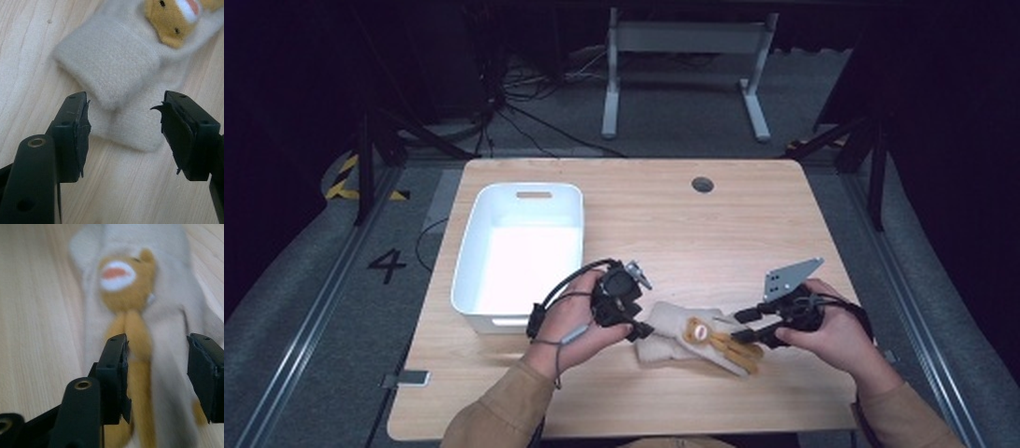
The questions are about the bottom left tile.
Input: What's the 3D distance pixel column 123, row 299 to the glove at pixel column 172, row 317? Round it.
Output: about 4 centimetres
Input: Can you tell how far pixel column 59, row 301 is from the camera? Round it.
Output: about 20 centimetres
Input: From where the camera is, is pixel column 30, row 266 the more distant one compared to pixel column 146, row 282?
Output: yes
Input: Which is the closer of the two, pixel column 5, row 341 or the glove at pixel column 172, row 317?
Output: the glove at pixel column 172, row 317
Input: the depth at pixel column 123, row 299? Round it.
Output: about 14 centimetres
